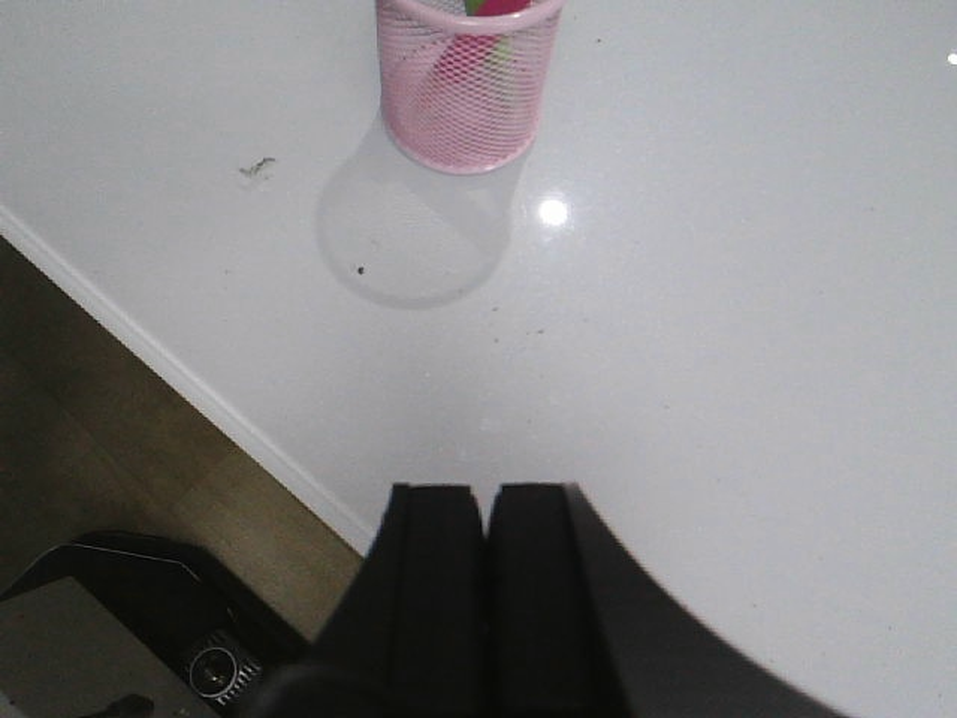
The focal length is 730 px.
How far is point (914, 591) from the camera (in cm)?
30.7
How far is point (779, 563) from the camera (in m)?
0.307
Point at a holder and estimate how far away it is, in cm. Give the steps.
Pixel: (467, 83)
Opposite edges: (382, 87), (543, 87)
Size in pixels = 543 - 382 = 161 px
True size ≈ 7.3 cm
Distance = focal length * true size / size in pixels = 730 * 7.3 / 161 = 33.1 cm
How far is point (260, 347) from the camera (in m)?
0.326
